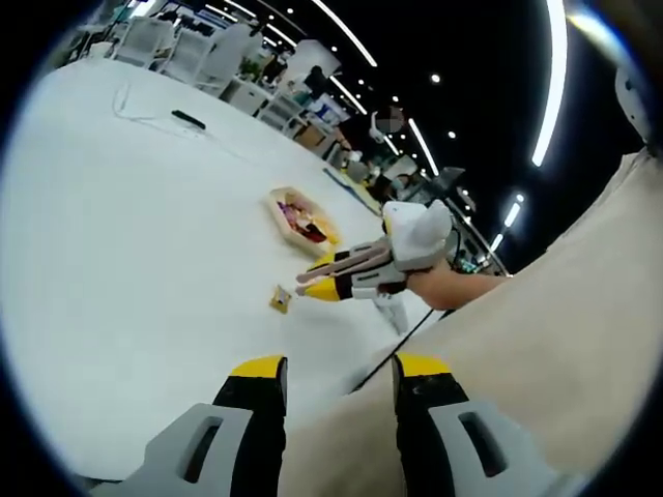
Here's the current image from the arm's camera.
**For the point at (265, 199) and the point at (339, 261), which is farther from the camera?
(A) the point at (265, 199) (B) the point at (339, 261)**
A

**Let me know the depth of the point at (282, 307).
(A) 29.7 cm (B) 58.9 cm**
A

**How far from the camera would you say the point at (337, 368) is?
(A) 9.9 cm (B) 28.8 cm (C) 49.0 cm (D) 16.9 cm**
B

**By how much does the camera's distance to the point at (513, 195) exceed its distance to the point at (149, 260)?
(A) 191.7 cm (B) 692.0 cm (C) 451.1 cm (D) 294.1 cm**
D

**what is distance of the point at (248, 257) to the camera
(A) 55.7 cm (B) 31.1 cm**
B

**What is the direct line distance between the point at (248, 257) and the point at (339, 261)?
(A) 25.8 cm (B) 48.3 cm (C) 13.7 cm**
C

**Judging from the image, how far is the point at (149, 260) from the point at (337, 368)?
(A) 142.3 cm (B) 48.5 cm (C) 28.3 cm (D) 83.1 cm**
C

